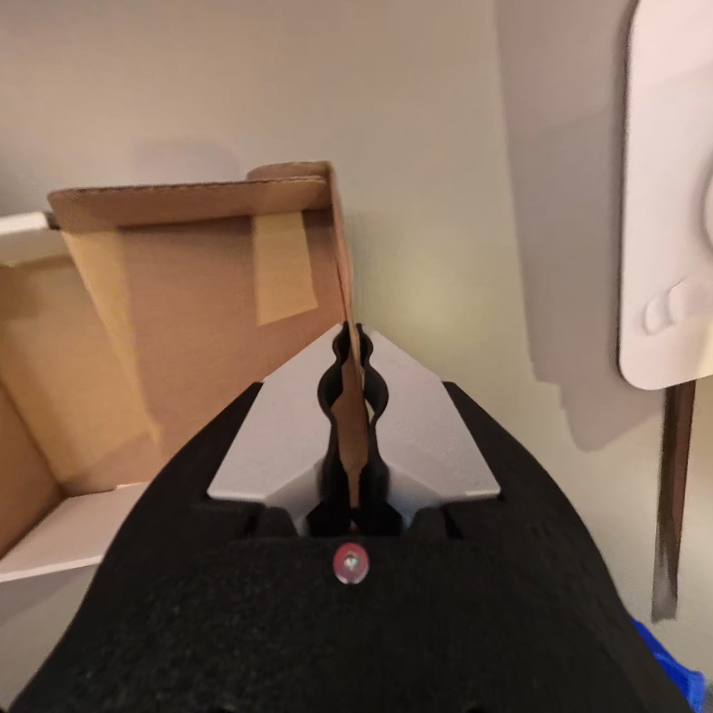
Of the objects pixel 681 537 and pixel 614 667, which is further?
pixel 681 537

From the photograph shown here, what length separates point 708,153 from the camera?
16.2 centimetres

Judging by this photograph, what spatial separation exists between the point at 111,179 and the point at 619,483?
0.387m

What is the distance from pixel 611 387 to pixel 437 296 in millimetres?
144

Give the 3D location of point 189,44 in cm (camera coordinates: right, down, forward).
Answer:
(-7.5, -14.0, 13.4)

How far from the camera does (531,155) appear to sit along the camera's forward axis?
6.28 inches

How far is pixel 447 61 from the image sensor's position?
0.472ft

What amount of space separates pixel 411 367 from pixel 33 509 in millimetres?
234

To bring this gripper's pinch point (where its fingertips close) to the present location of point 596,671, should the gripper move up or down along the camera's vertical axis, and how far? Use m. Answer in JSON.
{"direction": "down", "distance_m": 0.056}

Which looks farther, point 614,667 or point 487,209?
point 487,209

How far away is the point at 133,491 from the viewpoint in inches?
7.43

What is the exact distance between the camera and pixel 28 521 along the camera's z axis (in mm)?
170

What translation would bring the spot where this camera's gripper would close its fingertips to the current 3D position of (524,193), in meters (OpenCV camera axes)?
(0.094, -0.075, 0.013)

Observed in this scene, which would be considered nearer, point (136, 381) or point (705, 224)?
point (136, 381)

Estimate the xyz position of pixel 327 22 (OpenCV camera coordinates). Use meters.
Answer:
(-0.013, -0.151, 0.136)

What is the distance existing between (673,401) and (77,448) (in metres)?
0.403

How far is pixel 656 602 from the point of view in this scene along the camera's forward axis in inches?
11.13

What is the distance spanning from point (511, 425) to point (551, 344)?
0.062 m

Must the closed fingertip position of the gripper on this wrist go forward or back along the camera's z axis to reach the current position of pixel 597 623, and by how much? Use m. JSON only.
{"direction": "back", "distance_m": 0.106}

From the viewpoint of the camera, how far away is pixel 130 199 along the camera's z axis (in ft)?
0.344

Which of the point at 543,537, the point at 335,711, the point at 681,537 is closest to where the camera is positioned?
the point at 335,711

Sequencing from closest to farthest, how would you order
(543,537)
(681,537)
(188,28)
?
(543,537), (188,28), (681,537)

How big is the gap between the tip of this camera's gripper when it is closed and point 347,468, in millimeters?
75

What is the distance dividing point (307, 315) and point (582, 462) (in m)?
0.233

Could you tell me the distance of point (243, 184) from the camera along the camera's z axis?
0.107m

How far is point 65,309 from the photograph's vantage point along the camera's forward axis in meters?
0.158

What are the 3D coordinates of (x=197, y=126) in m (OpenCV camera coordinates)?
(-0.076, -0.111, 0.144)
